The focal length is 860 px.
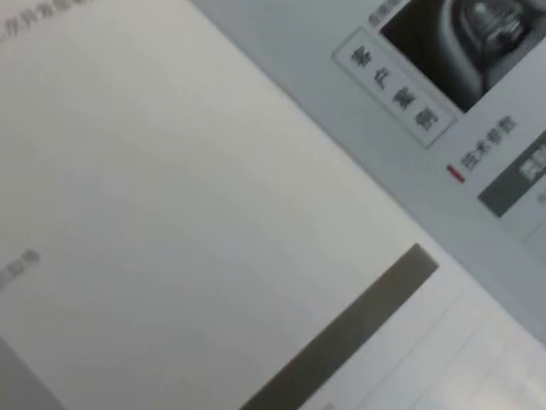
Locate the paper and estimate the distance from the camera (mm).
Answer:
[231,227], 181 mm

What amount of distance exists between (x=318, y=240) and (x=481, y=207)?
0.040m

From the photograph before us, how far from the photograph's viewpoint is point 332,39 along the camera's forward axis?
0.677 feet

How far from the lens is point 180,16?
0.659ft

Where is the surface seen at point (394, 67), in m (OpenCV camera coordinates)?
(0.029, -0.032, 0.205)

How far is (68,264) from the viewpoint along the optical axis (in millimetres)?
172

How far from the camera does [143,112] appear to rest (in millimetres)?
188

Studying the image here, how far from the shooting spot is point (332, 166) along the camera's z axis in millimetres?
194

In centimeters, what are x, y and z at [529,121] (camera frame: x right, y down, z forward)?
(6.1, -2.0, 20.3)

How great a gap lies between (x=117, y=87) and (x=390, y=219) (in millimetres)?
66

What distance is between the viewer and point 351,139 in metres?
0.199

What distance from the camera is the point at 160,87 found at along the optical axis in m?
0.191

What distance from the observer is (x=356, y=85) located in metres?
0.203

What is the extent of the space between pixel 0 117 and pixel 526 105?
0.118 metres
